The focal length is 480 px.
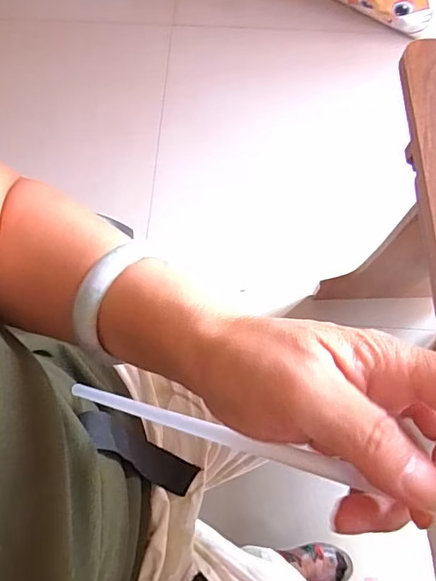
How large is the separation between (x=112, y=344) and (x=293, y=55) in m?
1.178

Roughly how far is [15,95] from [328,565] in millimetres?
1336

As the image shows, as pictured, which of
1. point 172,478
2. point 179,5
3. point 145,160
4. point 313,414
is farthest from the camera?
point 145,160

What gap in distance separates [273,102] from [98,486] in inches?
45.16

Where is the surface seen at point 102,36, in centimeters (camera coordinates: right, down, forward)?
(-30.2, -66.8, 121.2)

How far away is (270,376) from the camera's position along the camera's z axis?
0.171m

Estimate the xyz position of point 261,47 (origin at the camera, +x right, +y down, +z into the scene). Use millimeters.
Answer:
(115, -641, 1212)

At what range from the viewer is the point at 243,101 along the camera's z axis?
1.263 m

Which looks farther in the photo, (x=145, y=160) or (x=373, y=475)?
(x=145, y=160)

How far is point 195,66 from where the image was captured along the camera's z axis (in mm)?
1220

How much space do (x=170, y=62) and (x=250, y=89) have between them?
22.2 cm

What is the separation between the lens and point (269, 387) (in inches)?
6.74

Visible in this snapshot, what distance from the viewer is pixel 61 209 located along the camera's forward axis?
10.74 inches

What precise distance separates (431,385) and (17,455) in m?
0.190

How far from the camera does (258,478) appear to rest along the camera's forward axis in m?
1.060

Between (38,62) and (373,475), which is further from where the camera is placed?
(38,62)

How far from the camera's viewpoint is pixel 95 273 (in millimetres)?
244

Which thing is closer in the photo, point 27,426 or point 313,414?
point 313,414

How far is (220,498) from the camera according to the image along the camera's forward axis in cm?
106.1

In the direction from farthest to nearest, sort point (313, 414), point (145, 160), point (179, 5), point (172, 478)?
point (145, 160) → point (179, 5) → point (172, 478) → point (313, 414)

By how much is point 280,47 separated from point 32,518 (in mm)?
1247

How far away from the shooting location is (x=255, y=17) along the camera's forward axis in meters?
1.207

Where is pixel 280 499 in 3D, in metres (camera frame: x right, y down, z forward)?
(0.128, 0.426, 1.025)
